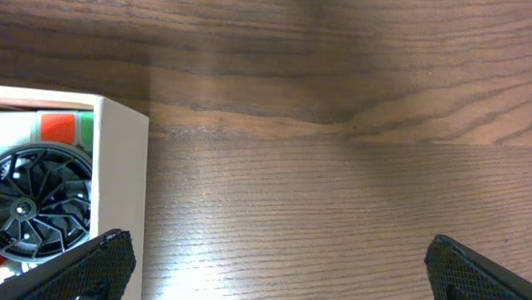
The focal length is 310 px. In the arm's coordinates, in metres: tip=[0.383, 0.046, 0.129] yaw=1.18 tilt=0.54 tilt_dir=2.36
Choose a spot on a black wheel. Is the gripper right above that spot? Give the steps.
Black wheel: pixel (31, 195)
Going straight down, the gripper lands at: (234, 203)
Error right in the image ≈ -0.094 m
Error up in the image ≈ 0.014 m
Image right, in the arm's axes = (cos(yaw), sin(yaw)) = (cos(1.18), sin(1.18)) = (0.381, 0.925)
Image up, in the arm's axes = (-sin(yaw), cos(yaw)) = (-0.925, 0.381)
Move = error right · image right + error up · image up = -0.094 · (0.381, 0.925) + 0.014 · (-0.925, 0.381) = (-0.049, -0.082) m
Target = tip + move = (0.383, 0.046) + (-0.049, -0.082) = (0.334, -0.036) m
Distance to move = √((-0.049)² + (-0.082)²) = 0.096 m
Lined up (within 0.02 m)? 0.096 ≥ 0.02, so no
